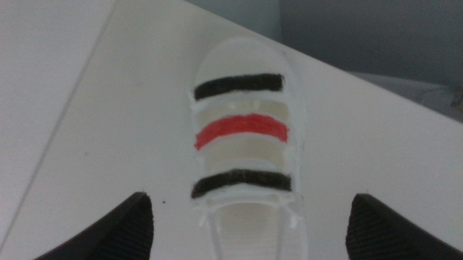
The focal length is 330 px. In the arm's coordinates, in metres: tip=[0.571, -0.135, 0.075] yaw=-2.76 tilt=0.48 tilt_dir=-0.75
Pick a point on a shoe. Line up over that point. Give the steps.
Shoe: at (242, 141)
Going straight down, the gripper lands at: (258, 207)
Error right in the image: about -0.008 m
Error up in the image: about 0.030 m
Image right, in the arm's axes = (cos(yaw), sin(yaw)) = (cos(-2.76), sin(-2.76)) = (-0.928, -0.372)
Image up, in the arm's axes = (-sin(yaw), cos(yaw)) = (0.372, -0.928)
Move = error right * image right + error up * image up = -0.008 * (-0.928, -0.372) + 0.030 * (0.372, -0.928) = (0.019, -0.025) m
New position = tip + move = (0.571, -0.135) + (0.019, -0.025) = (0.590, -0.160) m
Length of the move = sqrt(0.019^2 + (-0.025)^2) = 0.031 m
Lined up before moving (within 0.02 m)? 0.031 >= 0.02, so no
